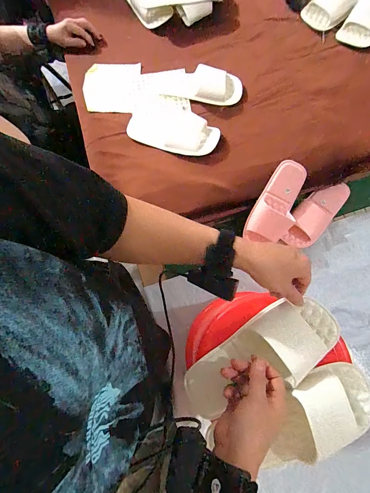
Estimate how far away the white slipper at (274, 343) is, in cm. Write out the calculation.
Opposite edges: (194, 415), (327, 310)
Real size parallel to the image plane ~ 25.4 cm
Size in the image = sqrt((327 - 194)**2 + (415 - 310)**2) = 169 px
Focal length ~ 270 px
Depth = focal length * real size / size in the image = 270 * 25.4 / 169 = 40.6 cm
